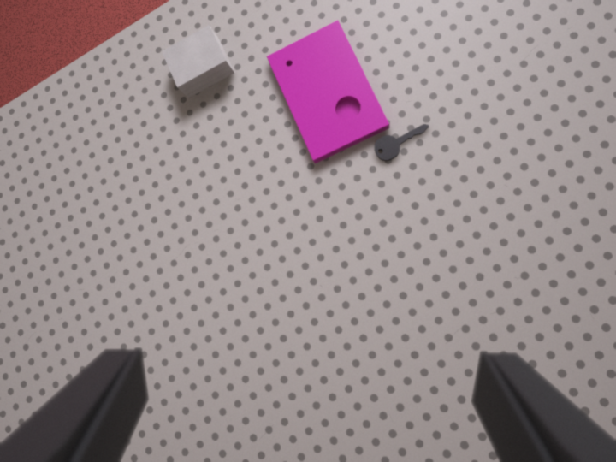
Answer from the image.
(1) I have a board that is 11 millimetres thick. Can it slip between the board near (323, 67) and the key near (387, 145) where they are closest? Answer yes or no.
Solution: No
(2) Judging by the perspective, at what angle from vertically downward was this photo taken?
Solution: 13 degrees
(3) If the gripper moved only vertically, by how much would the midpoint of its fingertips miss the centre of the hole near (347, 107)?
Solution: 171 millimetres
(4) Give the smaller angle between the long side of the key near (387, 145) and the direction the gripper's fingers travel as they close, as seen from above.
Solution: 27 degrees
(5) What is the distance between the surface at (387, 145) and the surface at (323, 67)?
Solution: 86 millimetres
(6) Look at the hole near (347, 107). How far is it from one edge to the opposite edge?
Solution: 21 millimetres
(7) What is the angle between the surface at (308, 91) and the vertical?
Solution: 90 degrees
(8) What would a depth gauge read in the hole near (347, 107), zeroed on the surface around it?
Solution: 6 millimetres
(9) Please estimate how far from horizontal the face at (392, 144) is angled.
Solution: 0 degrees
